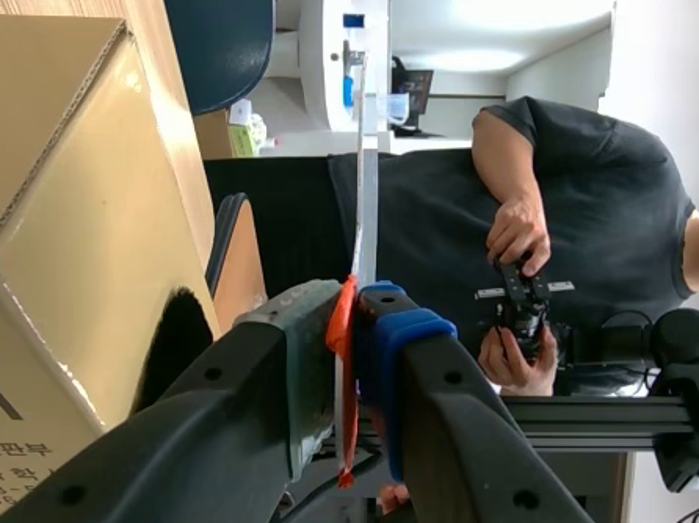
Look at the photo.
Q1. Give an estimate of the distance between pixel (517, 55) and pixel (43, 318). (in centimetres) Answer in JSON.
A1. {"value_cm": 326.0}

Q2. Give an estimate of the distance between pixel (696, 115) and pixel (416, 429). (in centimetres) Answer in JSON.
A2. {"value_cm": 286.0}

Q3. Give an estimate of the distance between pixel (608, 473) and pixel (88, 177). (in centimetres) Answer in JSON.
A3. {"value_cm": 308.3}

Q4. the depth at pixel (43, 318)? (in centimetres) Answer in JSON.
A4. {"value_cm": 14.8}

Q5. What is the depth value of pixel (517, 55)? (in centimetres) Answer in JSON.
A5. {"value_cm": 308.7}

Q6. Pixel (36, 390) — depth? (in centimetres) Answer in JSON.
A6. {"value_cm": 16.0}

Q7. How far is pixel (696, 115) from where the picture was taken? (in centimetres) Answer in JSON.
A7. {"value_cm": 246.9}

